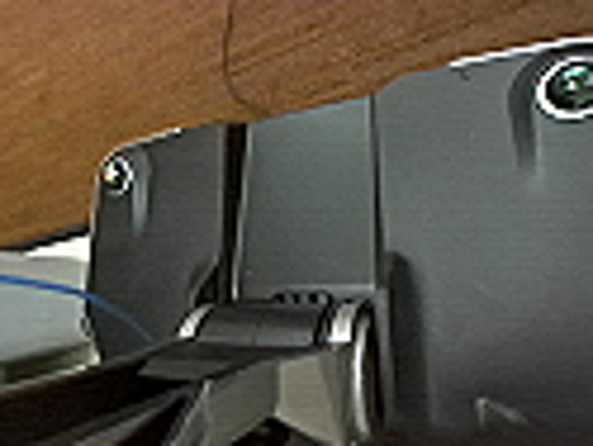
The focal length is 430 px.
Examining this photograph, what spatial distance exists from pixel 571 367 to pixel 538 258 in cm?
9.0

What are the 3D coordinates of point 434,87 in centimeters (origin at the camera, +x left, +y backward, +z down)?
(-13.3, -42.4, -13.2)

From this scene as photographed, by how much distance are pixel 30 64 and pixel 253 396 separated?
1190 mm

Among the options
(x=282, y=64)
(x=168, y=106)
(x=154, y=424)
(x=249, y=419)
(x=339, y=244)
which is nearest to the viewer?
(x=154, y=424)

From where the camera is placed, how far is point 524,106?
395mm

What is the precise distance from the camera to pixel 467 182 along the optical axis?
404 millimetres

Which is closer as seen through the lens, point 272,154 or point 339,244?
point 339,244

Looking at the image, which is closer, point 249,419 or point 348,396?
point 249,419

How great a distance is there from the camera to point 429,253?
1.322 feet

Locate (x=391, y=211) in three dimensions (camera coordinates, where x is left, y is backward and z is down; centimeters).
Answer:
(-9.2, -42.4, -1.2)

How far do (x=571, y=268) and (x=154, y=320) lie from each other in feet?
1.456

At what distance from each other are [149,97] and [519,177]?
78.2 centimetres

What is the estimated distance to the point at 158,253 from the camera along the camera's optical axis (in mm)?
541

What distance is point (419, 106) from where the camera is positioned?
426 mm

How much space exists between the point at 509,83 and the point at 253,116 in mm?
509

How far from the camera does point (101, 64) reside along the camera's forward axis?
0.986 m

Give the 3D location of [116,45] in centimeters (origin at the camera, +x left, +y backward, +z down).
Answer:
(41.3, -96.5, -40.8)

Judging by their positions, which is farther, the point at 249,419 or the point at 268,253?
the point at 268,253

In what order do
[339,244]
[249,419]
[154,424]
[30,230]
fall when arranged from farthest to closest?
1. [30,230]
2. [339,244]
3. [249,419]
4. [154,424]

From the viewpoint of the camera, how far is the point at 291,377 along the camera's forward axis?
278mm

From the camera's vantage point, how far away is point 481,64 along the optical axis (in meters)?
0.414

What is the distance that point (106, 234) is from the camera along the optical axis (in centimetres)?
58.3

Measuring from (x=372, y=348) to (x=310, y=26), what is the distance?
0.611 metres
